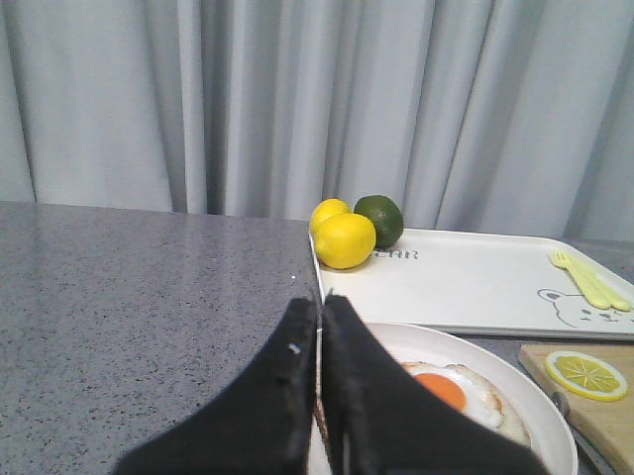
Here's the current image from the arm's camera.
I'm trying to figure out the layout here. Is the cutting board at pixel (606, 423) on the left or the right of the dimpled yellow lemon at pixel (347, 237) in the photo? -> right
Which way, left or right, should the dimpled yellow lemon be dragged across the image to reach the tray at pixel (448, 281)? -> right
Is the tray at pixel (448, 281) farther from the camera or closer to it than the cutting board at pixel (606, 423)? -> farther
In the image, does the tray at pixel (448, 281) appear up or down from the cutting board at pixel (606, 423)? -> up
